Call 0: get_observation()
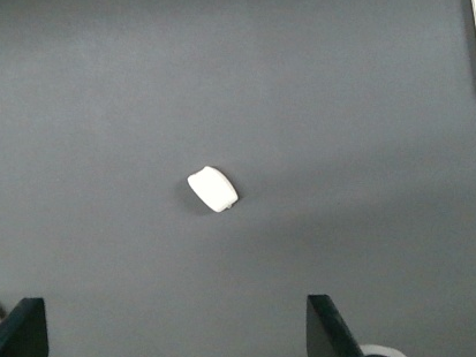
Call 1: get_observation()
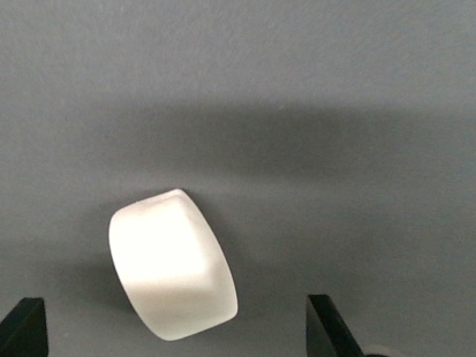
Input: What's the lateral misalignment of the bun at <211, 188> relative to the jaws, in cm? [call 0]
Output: right 1.6cm
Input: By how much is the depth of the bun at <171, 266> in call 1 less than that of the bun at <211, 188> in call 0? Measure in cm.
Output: 38.0cm
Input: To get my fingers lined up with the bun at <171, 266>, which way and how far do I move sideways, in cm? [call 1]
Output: left 0.3cm
